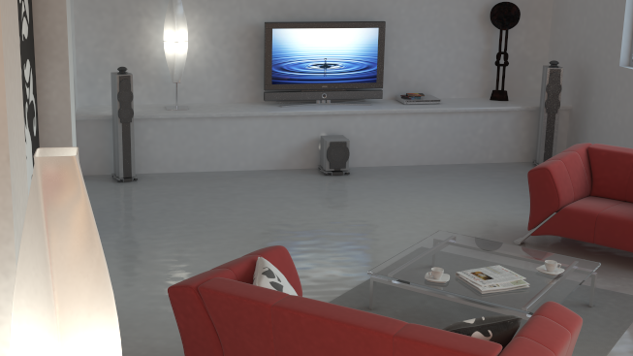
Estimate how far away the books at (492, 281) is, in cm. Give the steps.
Endpoints: (456, 271), (528, 286)
True size ≈ 46.4 cm
Size in pixels = sqrt((528 - 456)^2 + (286 - 271)^2) = 74 px
Focal length ≈ 860 px
Distance from the camera = focal length * true size / size in pixels = 860 * 46.4 / 74 = 539.2 cm
